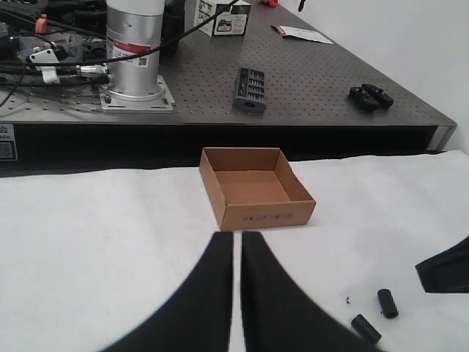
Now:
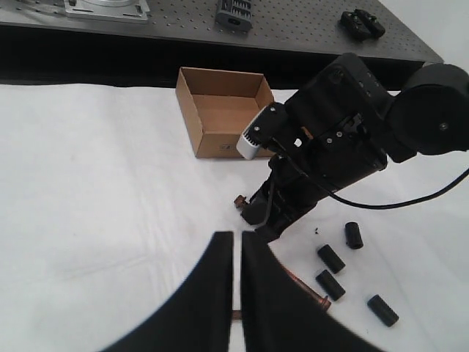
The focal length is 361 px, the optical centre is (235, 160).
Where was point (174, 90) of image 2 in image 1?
[198, 168]
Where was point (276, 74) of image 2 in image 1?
[292, 147]
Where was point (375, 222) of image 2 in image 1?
[409, 288]
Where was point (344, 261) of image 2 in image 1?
[380, 331]
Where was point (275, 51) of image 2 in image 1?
[289, 127]
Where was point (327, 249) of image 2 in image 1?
[360, 319]
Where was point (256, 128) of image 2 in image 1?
moved
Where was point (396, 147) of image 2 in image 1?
moved
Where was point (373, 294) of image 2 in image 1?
out of view
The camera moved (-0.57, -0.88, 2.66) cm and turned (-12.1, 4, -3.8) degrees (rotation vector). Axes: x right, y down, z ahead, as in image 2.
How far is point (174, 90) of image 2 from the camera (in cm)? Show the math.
Same point in image 1: (198, 168)
Lens distortion: small
Without the rotation = (198, 168) rotated by (12.1, -4, 3.8) degrees = (173, 87)
Shift in y = 87 - 90 = -3 px, too small to triangulate
Depth by eye ≈ 59.8 cm
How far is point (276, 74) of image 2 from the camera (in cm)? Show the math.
Same point in image 1: (292, 147)
Lens distortion: small
Without the rotation = (292, 147) rotated by (12.1, -4, 3.8) degrees = (271, 73)
Shift in x = 271 - 276 = -5 px, too small to triangulate
Depth by eye ≈ 73.9 cm
